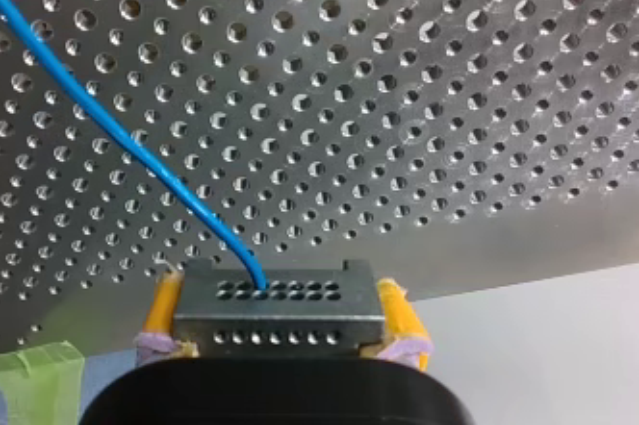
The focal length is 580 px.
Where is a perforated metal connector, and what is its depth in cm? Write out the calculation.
Location: (312, 316)
Endpoints: (179, 307), (380, 307)
Apparent size = 380 - 179 = 201 px
Real size ≈ 3.8 cm
Depth = focal length · real size / apparent size = 580 · 3.8 / 201 = 11.0 cm
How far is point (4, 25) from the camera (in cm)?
24.5
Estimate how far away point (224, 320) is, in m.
0.106
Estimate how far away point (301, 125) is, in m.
0.280
